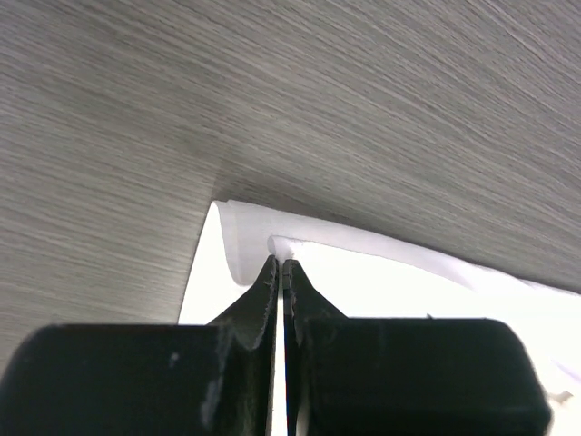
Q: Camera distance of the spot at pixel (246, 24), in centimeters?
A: Approximately 18.9cm
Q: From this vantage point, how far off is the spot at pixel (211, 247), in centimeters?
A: Approximately 21.8cm
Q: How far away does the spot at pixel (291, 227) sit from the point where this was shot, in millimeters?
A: Approximately 227mm
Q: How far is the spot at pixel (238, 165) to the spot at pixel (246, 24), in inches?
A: Approximately 3.0in
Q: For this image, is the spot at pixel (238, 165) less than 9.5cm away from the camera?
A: No
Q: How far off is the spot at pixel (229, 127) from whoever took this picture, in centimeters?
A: Approximately 20.3cm
